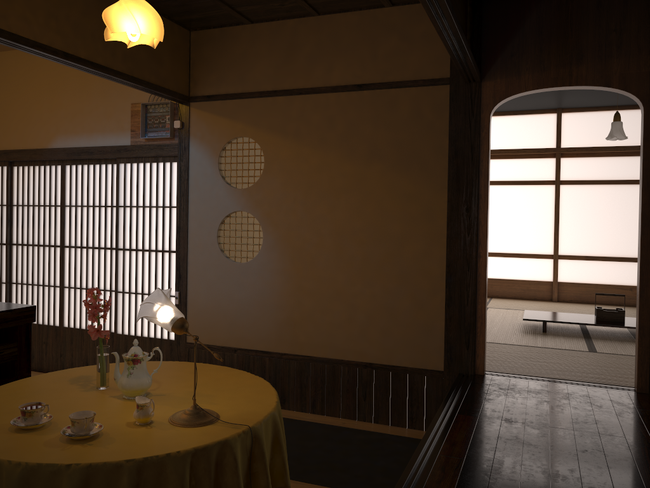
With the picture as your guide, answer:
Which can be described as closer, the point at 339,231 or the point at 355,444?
the point at 355,444

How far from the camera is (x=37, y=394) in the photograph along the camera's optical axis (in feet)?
8.12

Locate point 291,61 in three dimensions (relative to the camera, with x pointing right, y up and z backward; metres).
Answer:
(-0.26, 1.28, -4.36)

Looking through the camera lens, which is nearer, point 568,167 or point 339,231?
point 339,231

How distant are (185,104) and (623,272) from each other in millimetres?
9695

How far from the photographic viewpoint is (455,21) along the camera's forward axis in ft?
8.91

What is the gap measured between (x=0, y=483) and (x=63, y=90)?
420cm

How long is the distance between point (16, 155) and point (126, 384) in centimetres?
390

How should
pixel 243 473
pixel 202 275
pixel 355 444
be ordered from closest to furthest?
pixel 243 473 → pixel 355 444 → pixel 202 275

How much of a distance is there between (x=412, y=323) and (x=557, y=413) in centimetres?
118

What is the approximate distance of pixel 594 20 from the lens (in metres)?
3.59

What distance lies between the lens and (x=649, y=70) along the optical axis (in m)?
3.48

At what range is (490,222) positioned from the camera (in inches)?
467

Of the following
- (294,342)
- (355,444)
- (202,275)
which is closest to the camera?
(355,444)

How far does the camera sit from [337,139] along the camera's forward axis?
13.9ft

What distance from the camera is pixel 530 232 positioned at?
457 inches

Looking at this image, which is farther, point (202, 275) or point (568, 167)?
point (568, 167)

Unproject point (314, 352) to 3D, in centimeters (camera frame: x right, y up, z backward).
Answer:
(-8, -96, -430)

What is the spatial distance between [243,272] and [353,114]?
1519 millimetres

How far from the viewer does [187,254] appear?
4711 mm

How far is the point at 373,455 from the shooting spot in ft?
11.6

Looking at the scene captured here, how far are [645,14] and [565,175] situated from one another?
8.50 metres

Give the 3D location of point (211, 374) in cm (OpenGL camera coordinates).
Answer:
(-57, -74, -284)
